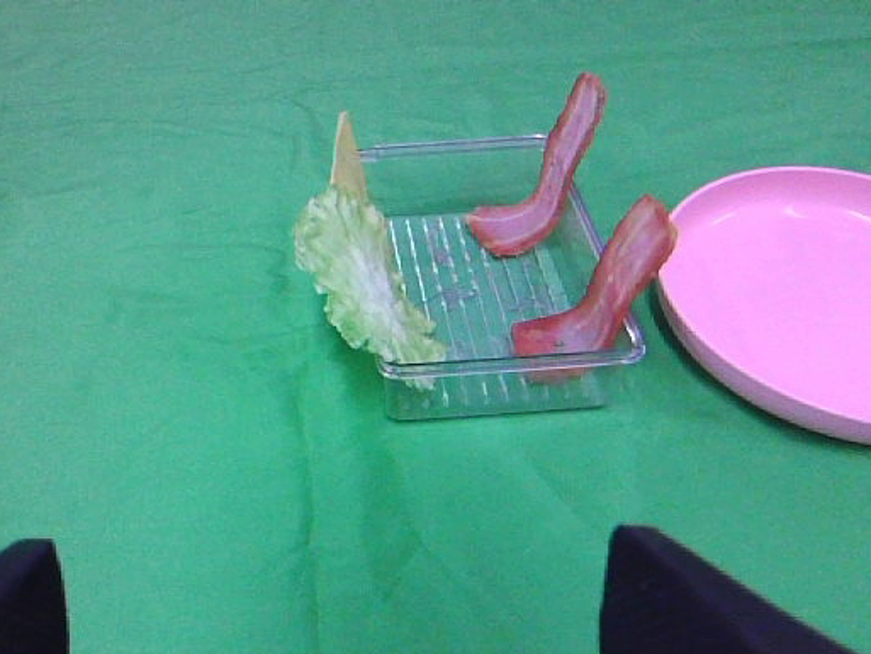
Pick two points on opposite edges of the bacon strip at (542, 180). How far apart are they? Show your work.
Physical size ≈ 10.9 cm
Opposite edges: (489, 248), (605, 102)
Apparent size = √((605 − 489)² + (248 − 102)²) = 186 px
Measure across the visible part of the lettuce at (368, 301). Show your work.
Physical size ≈ 9.8 cm
Opposite edges: (320, 196), (397, 362)
Apparent size = √((397 − 320)² + (362 − 196)²) = 183 px
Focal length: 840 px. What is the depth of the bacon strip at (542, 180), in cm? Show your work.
Distance = focal length × physical size ÷ apparent size = 840 × 10.9 ÷ 186 = 49.2 cm
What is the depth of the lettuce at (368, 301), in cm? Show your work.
Distance = focal length × physical size ÷ apparent size = 840 × 9.8 ÷ 183 = 45.0 cm
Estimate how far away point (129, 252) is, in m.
0.55
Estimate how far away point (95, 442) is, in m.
0.44
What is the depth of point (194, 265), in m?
0.54
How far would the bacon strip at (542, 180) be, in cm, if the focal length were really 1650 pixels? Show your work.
Distance = focal length × physical size ÷ apparent size = 1650 × 10.9 ÷ 186 = 96.7 cm
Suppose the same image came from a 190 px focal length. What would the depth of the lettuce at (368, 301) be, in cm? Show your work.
Distance = focal length × physical size ÷ apparent size = 190 × 9.8 ÷ 183 = 10.2 cm
